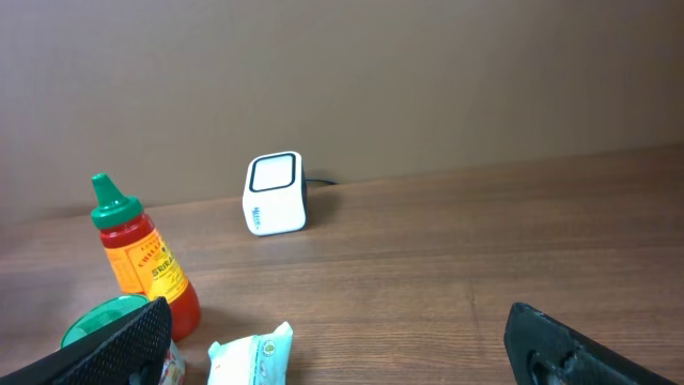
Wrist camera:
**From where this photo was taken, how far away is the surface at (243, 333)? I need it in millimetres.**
approximately 352 mm

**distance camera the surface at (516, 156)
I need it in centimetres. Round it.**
approximately 59 cm

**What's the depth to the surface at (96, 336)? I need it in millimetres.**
approximately 70 mm

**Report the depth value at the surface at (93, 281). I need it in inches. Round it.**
approximately 19 in

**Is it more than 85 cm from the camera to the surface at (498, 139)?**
no

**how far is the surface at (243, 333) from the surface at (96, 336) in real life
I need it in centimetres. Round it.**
approximately 31 cm

